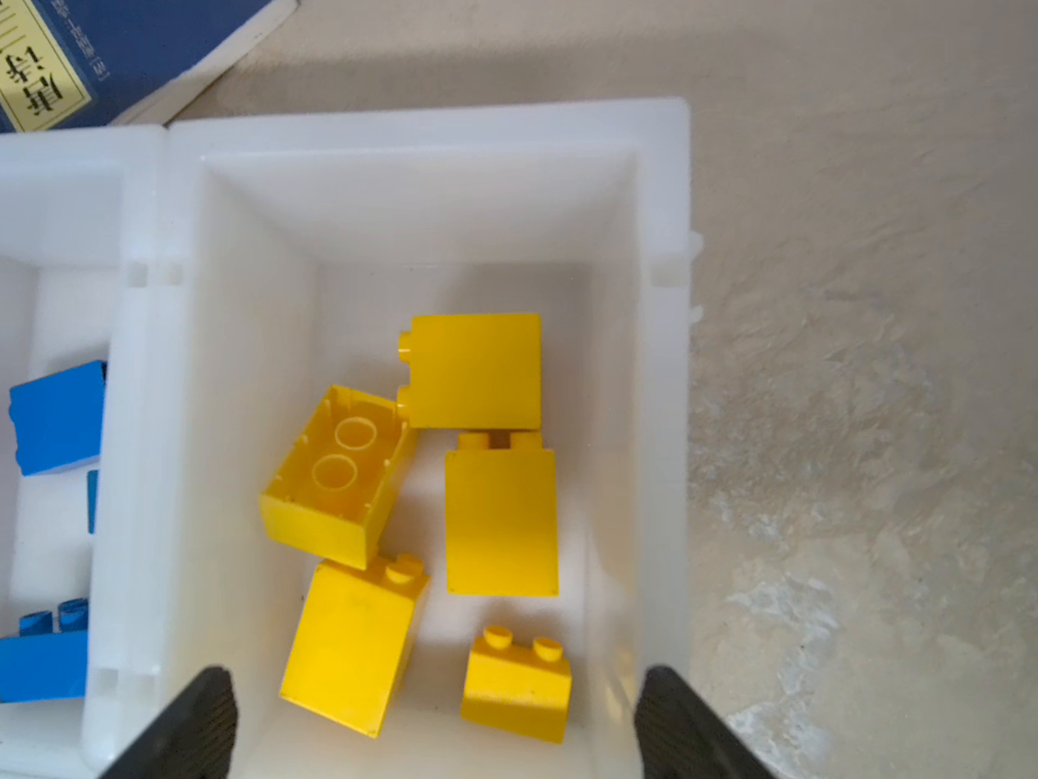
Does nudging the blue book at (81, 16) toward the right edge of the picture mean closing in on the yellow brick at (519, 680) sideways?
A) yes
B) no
A) yes
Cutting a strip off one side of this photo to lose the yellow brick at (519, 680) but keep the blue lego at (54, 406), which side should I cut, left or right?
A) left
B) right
B) right
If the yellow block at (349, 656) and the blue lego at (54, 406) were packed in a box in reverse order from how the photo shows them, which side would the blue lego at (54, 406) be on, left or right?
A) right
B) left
A) right
